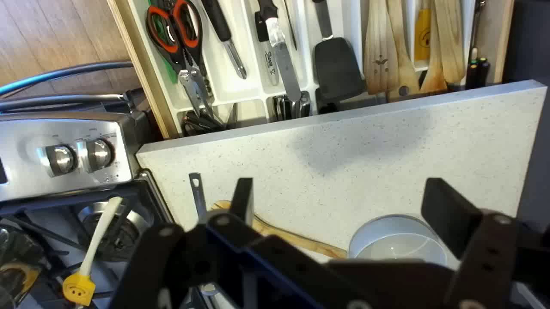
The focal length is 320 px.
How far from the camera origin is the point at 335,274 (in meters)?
0.080

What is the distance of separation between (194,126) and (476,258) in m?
0.603

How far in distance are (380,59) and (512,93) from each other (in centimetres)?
20.6

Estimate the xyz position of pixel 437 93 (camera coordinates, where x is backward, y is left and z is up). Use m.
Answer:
(-0.575, -0.292, 0.114)

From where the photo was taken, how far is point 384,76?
0.567m

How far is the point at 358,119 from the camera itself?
51.2 centimetres

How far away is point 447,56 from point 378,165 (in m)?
0.223

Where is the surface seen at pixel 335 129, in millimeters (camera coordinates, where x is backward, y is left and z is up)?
(-521, -97, 43)

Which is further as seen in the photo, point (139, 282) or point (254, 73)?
point (254, 73)

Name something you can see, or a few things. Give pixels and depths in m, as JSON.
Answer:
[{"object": "black turner", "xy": [337, 68], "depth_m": 0.571}, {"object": "gray bowl", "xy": [383, 227], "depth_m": 0.580}]

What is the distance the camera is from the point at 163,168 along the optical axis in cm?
56.7

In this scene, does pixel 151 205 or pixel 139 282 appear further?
pixel 151 205

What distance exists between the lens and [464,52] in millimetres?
545

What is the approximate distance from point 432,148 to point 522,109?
5.49 inches

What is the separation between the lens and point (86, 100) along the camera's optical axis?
662 millimetres

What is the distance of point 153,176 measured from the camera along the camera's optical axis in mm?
575

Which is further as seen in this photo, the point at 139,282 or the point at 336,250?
the point at 336,250

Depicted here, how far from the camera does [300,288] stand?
0.252 ft
